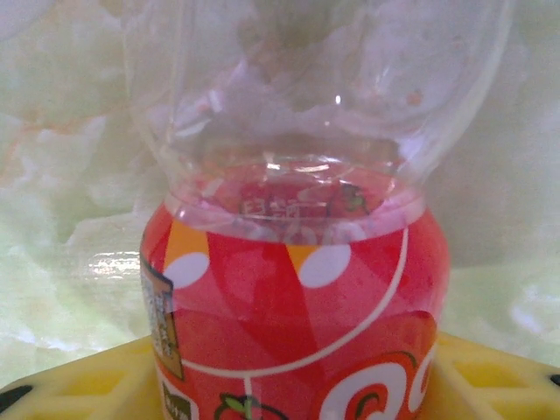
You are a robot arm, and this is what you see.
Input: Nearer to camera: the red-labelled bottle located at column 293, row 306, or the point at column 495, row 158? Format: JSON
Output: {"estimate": "red-labelled bottle located at column 293, row 306"}
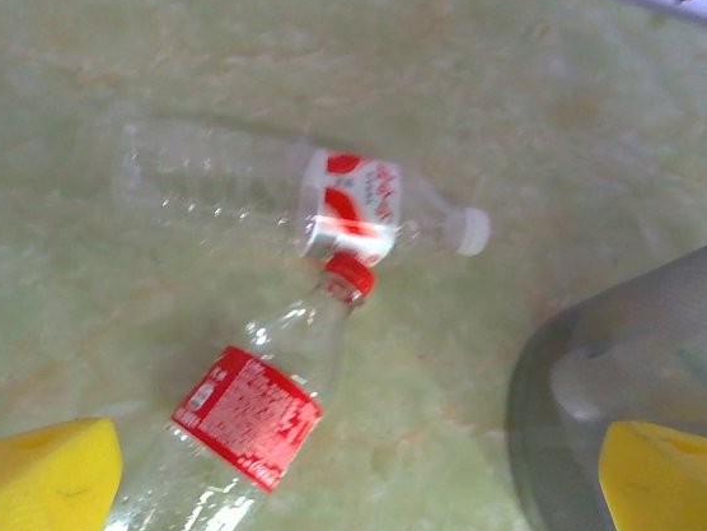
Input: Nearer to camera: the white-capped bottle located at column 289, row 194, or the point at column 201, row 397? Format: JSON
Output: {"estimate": "point at column 201, row 397"}
